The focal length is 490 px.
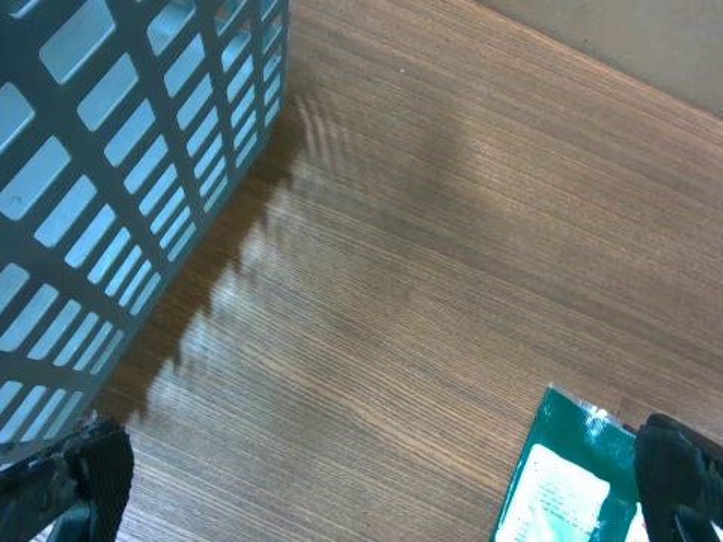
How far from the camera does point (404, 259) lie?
0.35m

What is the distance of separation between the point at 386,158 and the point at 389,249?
0.08 meters

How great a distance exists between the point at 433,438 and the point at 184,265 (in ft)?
0.67

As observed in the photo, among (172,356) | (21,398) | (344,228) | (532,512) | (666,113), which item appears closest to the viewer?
(21,398)

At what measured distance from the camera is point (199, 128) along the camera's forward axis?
237 mm

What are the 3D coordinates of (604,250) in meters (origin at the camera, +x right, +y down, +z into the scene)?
(0.189, -0.016, 0.369)

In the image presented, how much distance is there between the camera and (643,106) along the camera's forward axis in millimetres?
422

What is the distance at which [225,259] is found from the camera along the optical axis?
34.6 cm

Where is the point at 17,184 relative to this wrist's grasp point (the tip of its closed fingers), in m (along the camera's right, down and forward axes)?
(-0.104, -0.059, 0.051)

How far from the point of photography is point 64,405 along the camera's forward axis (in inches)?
9.75

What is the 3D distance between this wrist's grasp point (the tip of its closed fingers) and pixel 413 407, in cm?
23.3

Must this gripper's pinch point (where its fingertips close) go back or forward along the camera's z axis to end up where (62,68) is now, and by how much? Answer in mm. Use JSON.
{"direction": "forward", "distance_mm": 48}

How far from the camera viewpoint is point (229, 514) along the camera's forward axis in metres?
0.29

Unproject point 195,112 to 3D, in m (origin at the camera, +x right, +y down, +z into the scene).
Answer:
(-0.075, -0.072, 0.226)

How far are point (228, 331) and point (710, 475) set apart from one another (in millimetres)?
294

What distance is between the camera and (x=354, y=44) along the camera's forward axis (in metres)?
0.42

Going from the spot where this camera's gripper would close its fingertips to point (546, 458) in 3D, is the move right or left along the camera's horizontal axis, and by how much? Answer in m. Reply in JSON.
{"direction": "right", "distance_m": 0.114}

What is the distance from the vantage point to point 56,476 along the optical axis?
0.07m

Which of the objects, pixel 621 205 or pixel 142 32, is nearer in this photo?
pixel 142 32

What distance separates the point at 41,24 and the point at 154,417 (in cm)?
23.9

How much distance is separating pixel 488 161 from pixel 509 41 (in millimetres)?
134

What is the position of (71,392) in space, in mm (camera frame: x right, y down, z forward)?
(-144, 60, 249)

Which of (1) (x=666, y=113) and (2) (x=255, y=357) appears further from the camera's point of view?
(1) (x=666, y=113)

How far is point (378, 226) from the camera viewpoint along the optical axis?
36.3cm

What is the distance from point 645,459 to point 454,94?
375 mm

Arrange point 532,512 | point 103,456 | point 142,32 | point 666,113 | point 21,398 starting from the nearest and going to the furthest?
point 103,456 → point 142,32 → point 21,398 → point 532,512 → point 666,113

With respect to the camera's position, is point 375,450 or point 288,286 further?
point 288,286
